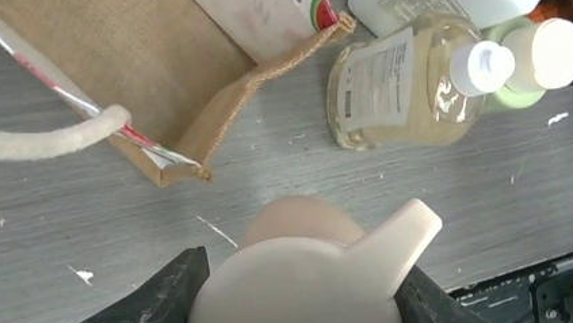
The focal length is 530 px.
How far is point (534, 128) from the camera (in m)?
0.563
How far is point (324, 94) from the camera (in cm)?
46.9
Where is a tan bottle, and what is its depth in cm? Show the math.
Position in the image: (415, 84)
Edges: (417, 20), (424, 143)
Size in pixels = sqrt((424 - 417)^2 + (143 - 20)^2) = 123 px
Actual size ≈ 8.1 cm
Distance from the camera = focal length * actual size / size in pixels = 530 * 8.1 / 123 = 34.9 cm
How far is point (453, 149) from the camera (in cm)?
52.4
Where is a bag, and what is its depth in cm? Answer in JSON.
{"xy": [161, 29], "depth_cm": 41.3}
